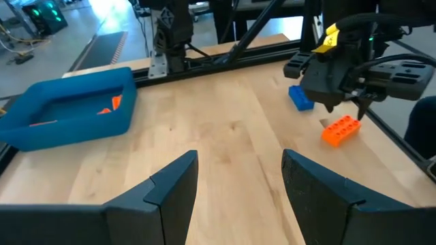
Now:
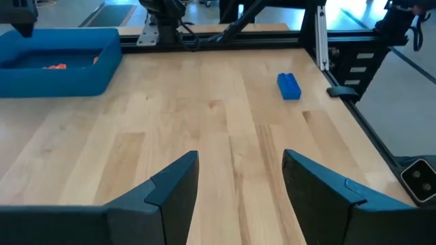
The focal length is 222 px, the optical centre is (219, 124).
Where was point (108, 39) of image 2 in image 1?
[124, 78]
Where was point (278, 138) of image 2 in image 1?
[303, 150]
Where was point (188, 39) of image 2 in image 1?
[195, 65]
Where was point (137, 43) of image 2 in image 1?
[149, 77]
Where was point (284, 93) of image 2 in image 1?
[298, 105]
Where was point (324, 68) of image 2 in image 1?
hidden
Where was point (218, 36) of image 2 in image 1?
[224, 58]
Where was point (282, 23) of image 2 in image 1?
[279, 33]
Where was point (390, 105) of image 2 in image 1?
hidden
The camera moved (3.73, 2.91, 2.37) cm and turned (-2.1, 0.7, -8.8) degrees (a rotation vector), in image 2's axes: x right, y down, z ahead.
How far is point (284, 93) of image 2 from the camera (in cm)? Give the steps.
Match in image 1: (298, 105)
Lens distortion: small
Corrected for the turn = (298, 105) rotated by (2.1, -0.7, 8.8) degrees = (298, 109)
Parallax in y = 109 - 93 = 16 px
Pixels from centre = 109 - 124 = -15 px
Depth = (focal length * move down - pixels from centre * move ahead) / parallax = (222 * 2.91 - (-15) * 2.37) / 16 = (646.02 - (-35.55)) / 16 = 681.57 / 16 = 42.6 cm
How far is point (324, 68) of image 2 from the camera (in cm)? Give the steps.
Match in image 1: hidden, so can't triangulate
Depth ~ 51.2 cm
